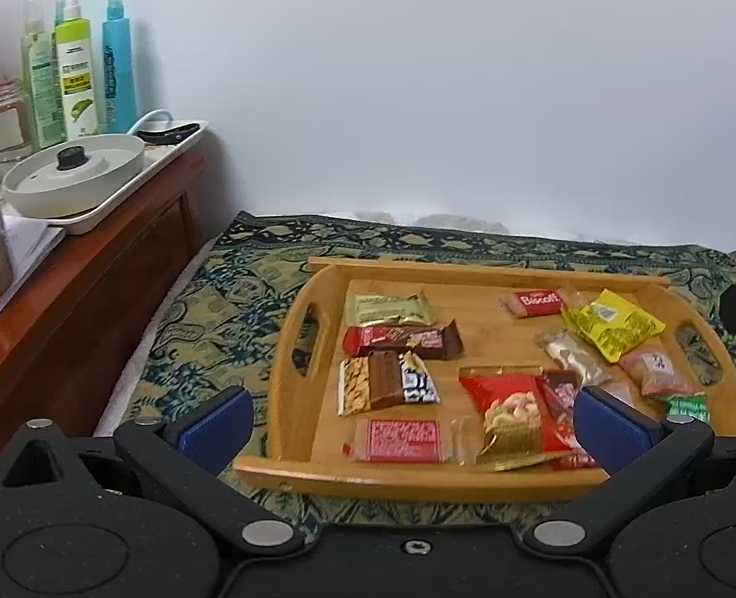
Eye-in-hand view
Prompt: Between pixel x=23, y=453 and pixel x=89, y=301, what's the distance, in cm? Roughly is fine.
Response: Best guess: 35 centimeters.

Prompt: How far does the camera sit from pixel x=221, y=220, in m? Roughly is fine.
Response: Close to 0.70 meters.

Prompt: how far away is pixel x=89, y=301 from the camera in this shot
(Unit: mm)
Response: Roughly 377 millimeters from the viewpoint.

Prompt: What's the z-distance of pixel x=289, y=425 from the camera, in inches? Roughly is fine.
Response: It's 12 inches away.

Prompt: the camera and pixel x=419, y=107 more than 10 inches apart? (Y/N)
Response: Y

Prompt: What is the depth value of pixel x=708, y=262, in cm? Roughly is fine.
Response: Somewhere near 55 centimeters.

